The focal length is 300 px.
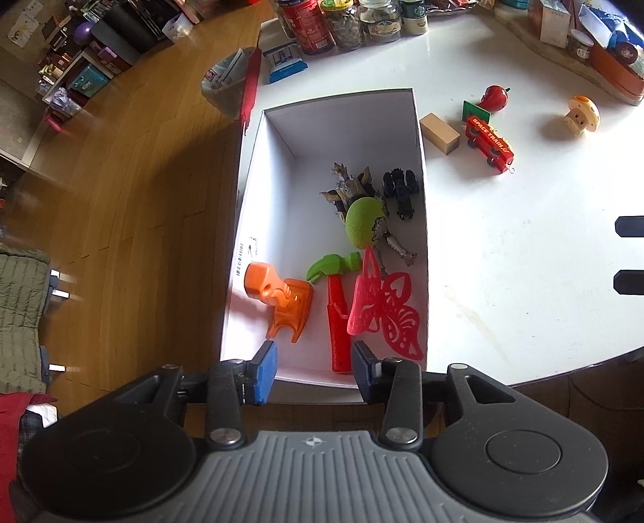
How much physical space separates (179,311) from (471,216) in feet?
2.650

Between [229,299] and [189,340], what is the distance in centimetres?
59.4

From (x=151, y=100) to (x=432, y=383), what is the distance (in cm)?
187.5

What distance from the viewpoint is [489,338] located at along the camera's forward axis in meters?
0.313

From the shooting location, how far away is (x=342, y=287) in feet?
1.250

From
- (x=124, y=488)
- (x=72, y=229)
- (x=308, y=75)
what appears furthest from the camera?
(x=72, y=229)

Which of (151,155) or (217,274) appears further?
(151,155)

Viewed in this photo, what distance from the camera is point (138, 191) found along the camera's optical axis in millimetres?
1075

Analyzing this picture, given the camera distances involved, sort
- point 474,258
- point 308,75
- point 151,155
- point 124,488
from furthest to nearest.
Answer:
point 151,155
point 308,75
point 474,258
point 124,488

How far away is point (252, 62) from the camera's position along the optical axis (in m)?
0.582

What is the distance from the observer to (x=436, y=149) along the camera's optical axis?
0.390m

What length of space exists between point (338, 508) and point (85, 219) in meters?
1.719

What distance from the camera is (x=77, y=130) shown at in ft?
5.773

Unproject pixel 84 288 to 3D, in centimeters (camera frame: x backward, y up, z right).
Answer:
(-107.4, -4.4, -105.2)

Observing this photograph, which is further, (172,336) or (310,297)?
(172,336)

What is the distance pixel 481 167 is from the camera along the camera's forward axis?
1.184 ft

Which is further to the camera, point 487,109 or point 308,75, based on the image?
point 308,75

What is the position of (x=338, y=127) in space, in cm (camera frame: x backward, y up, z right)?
(-37.9, 21.1, 3.2)

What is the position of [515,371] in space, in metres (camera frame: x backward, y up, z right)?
(-0.292, -0.112, 0.242)

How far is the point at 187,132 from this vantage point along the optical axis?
1059 mm

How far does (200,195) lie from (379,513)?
3.358 ft

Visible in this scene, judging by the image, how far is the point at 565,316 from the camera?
0.281m

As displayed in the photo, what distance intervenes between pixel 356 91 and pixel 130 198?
1.069 meters
